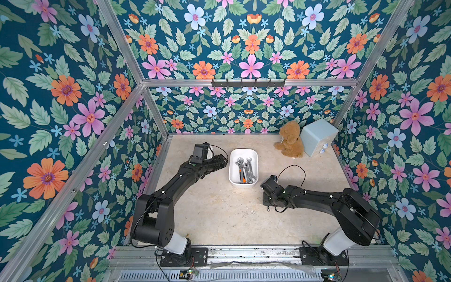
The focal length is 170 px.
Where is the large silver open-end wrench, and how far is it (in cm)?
(251, 178), 98.6 cm
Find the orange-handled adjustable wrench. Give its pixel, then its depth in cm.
(239, 161), 106.1 cm
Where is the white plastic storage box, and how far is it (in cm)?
(234, 168), 104.3 cm
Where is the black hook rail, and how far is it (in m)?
(240, 84), 0.940 m
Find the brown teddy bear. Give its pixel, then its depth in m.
(291, 145), 1.037 m
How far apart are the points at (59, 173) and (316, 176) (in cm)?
113.6
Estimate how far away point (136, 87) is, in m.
0.92
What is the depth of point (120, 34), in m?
0.77
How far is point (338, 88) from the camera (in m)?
1.00
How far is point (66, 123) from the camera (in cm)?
56.7
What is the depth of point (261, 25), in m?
0.76
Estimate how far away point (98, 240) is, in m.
0.70
